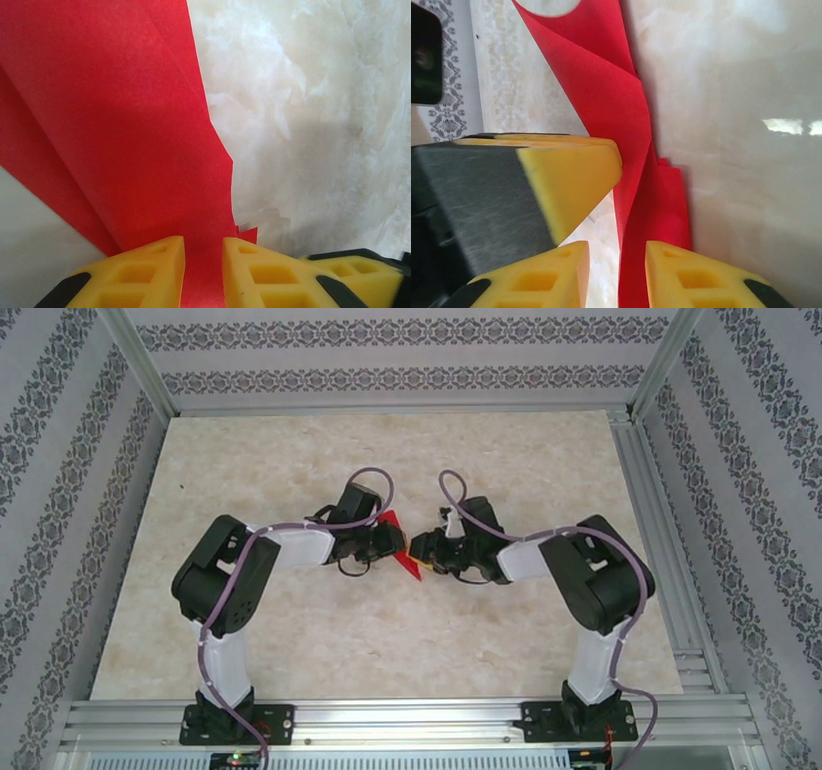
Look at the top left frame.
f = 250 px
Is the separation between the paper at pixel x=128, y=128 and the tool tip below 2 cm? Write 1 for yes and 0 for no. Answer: 0
